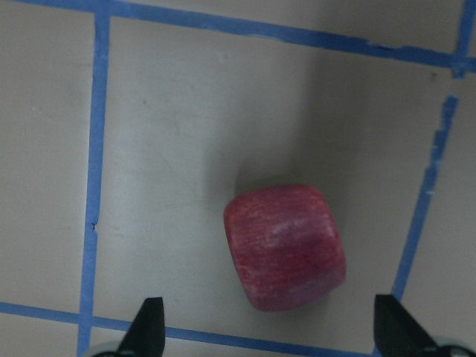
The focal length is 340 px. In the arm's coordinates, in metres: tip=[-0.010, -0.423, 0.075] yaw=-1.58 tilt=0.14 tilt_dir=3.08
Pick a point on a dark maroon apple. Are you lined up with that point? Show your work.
Dark maroon apple: pixel (285, 243)
Where the gripper would land: (261, 262)
Error right in the image ≈ 0.014 m
Error up in the image ≈ 0.011 m
Image right, in the arm's axes = (cos(yaw), sin(yaw)) = (cos(-1.58), sin(-1.58)) = (-0.009, -1.000)
Image up, in the arm's axes = (-sin(yaw), cos(yaw)) = (1.000, -0.009)
Move = error right × image right + error up × image up = 0.014 × (-0.009, -1.000) + 0.011 × (1.000, -0.009) = (0.011, -0.014) m
New position = tip + move = (-0.010, -0.423) + (0.011, -0.014) = (0.001, -0.437) m
Distance to move = √(0.011² + (-0.014)²) = 0.018 m
Lined up (within 0.02 m)? 0.018 < 0.02, so yes
